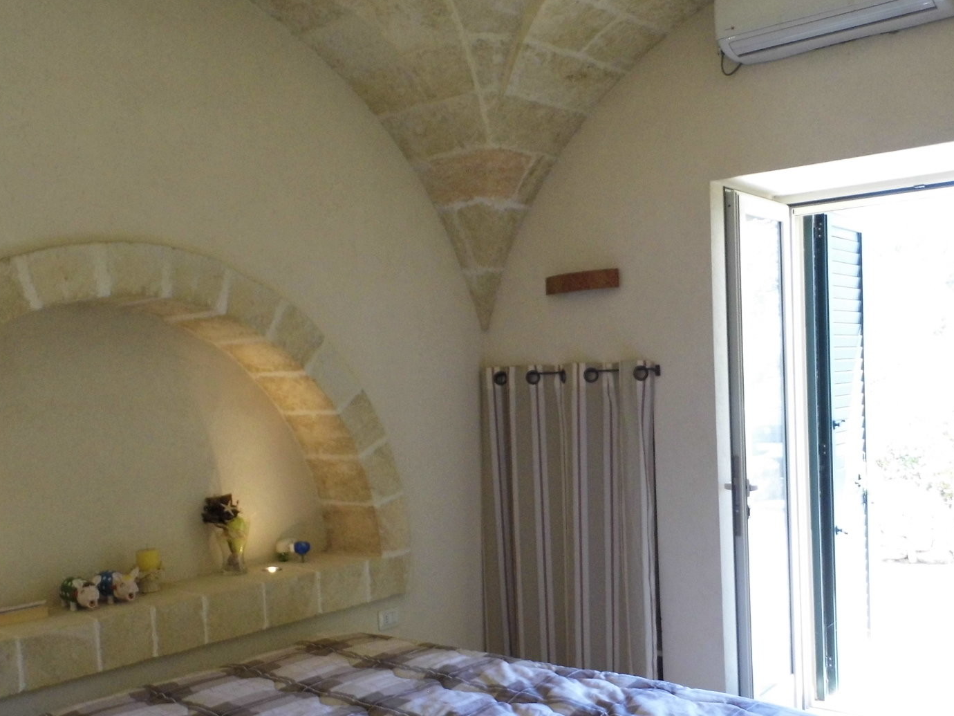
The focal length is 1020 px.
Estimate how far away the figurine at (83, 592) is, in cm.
358.4
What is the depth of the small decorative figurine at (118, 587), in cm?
367.0
